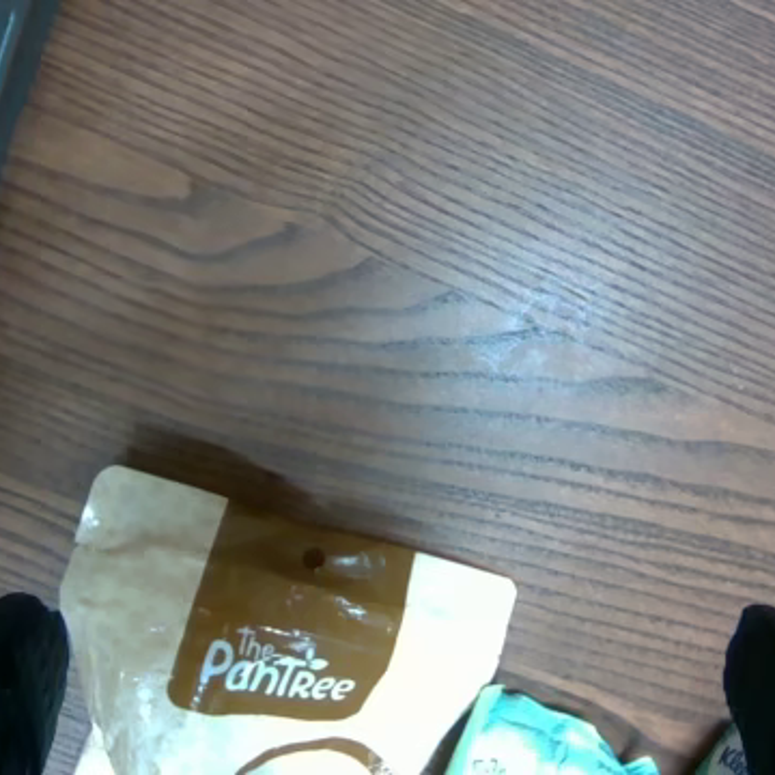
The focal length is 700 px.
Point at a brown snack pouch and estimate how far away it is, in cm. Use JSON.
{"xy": [287, 642], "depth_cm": 22.7}
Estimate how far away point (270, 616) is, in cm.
22.7
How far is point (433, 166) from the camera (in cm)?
24.7
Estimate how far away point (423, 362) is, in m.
0.254
